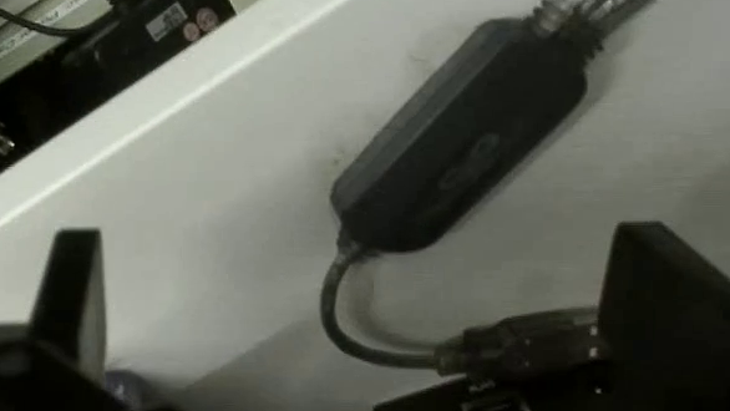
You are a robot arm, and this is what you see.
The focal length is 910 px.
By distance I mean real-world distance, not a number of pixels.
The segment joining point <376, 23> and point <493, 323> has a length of 98 mm.
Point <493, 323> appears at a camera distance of 250 mm.
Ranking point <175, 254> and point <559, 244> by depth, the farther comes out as point <559, 244>.
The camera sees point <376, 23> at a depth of 186 mm.
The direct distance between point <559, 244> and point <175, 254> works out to 97 mm.
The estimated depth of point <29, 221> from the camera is 191 mm.
